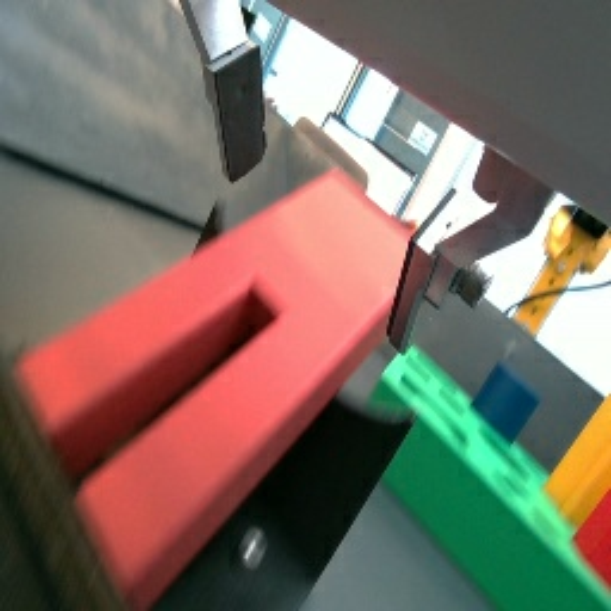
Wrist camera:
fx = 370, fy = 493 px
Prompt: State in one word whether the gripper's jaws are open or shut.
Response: Open

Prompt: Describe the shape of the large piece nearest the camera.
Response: U-shaped, with a long slot

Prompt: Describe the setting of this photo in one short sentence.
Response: It looks like an indoor robotics workspace with grey surfaces and bright windows behind.

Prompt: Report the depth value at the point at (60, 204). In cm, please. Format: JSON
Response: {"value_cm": 26}

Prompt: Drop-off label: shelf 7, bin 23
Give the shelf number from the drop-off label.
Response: Shelf 7

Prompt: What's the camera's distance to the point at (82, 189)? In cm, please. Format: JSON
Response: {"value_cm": 30}

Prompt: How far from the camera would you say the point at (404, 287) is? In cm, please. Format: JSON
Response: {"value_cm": 12}

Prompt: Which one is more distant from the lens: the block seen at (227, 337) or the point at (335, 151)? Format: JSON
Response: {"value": "point at (335, 151)"}

